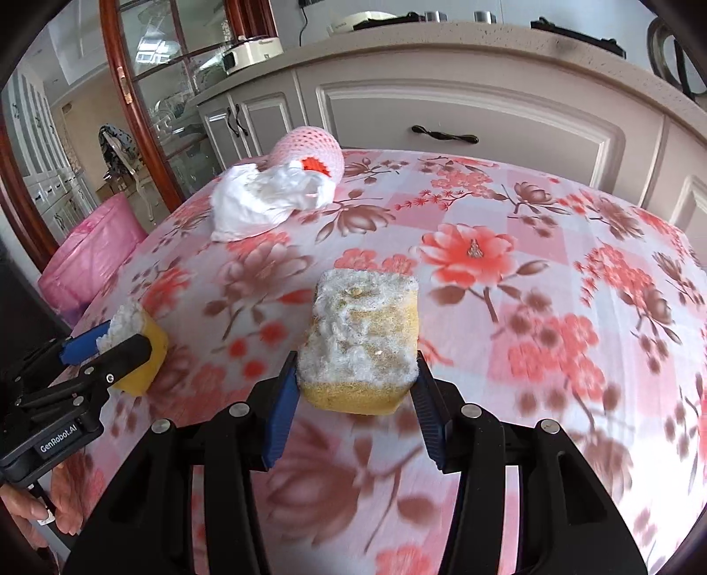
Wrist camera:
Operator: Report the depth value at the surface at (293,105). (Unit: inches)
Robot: ~22.6 inches
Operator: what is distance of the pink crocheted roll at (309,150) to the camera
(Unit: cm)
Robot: ~22.7 centimeters
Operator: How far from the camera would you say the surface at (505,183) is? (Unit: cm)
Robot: ~25.5 centimeters
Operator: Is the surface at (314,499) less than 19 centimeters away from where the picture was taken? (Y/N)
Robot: Y
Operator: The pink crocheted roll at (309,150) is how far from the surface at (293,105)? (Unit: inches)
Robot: ~20.0 inches
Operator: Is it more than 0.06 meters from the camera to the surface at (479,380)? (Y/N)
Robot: Y
